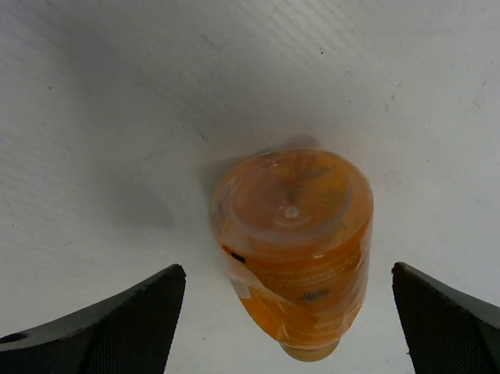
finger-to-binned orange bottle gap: 30 mm
